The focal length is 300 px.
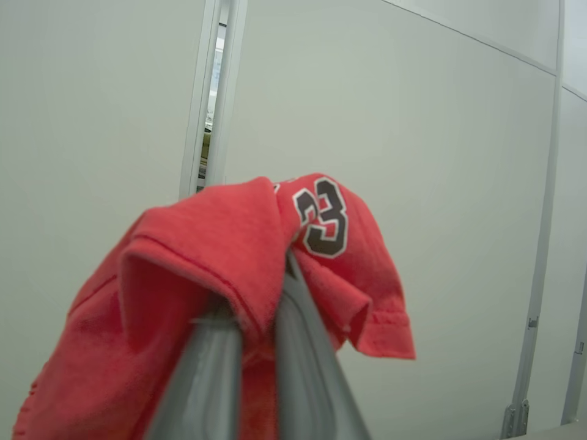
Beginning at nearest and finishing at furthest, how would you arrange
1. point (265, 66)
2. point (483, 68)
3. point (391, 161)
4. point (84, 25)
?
1. point (84, 25)
2. point (265, 66)
3. point (391, 161)
4. point (483, 68)

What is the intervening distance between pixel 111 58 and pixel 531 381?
135.2 centimetres

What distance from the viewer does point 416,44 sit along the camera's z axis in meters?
0.750

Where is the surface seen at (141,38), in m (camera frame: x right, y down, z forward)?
(-0.268, -0.323, 0.495)

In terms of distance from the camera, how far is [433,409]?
2.818 feet

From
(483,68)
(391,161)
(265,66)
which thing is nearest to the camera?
(265,66)

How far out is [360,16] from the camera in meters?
0.676

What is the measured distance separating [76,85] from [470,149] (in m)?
0.926

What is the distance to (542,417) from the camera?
95.9cm

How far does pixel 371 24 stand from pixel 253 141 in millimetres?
398

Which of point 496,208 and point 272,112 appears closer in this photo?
point 272,112

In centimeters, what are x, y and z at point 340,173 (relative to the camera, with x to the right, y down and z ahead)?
(10.2, -10.4, 67.9)

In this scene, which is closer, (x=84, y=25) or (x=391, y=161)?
(x=84, y=25)

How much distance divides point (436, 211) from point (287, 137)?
453 mm

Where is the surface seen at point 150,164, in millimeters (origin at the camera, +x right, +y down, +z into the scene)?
(-259, -101, 516)

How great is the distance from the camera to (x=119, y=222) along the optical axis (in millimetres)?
498

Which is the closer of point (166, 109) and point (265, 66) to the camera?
point (166, 109)

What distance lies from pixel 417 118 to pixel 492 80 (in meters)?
0.304

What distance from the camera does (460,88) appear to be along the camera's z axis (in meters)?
0.821

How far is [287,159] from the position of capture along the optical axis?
63.0cm

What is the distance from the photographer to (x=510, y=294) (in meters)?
0.966

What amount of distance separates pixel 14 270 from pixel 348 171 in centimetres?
65.9

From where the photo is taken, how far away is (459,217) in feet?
2.801
